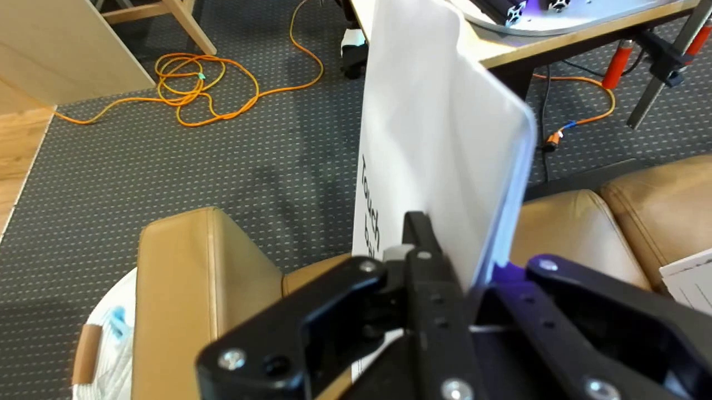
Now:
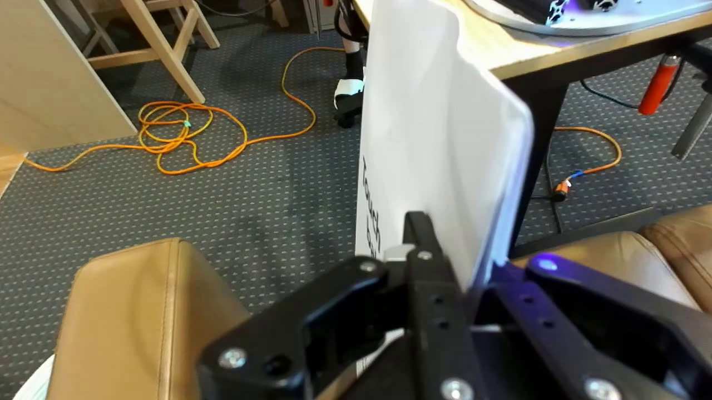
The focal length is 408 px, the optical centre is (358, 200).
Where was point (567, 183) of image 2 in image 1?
[559, 134]
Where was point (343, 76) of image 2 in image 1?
[349, 25]
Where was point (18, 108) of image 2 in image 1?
[44, 64]
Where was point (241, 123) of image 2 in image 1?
[252, 74]
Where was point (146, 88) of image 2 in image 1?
[158, 39]
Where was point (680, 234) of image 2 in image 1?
[627, 193]
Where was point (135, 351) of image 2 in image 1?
[192, 291]
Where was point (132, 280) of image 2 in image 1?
[182, 240]
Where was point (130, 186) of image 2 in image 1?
[155, 138]
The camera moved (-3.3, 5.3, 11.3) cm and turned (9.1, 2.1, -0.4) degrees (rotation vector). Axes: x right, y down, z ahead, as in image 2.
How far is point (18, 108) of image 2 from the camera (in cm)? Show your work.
Match in image 1: (44, 64)
Lens distortion: small
Without the rotation = (44, 64) rotated by (-9.1, -2.1, 0.4) degrees = (33, 128)
Parallax in y = 128 - 108 = 20 px
Pixels from centre = 128 - 200 = -72 px
Depth = (focal length * move down - pixels from centre * move ahead) / parallax = (408 * 5.3 - (-72) * 11.3) / 20 = (2162.4 - (-813.6)) / 20 = 2976 / 20 = 148.8 cm
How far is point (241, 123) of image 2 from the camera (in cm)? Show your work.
Match in image 1: (252, 74)
Lens distortion: small
Without the rotation = (252, 74) rotated by (-9.1, -2.1, 0.4) degrees = (241, 141)
Parallax in y = 141 - 123 = 18 px
Pixels from centre = 141 - 200 = -59 px
Depth = (focal length * move down - pixels from centre * move ahead) / parallax = (408 * 5.3 - (-59) * 11.3) / 18 = (2162.4 - (-666.7)) / 18 = 2829.1 / 18 = 157.2 cm
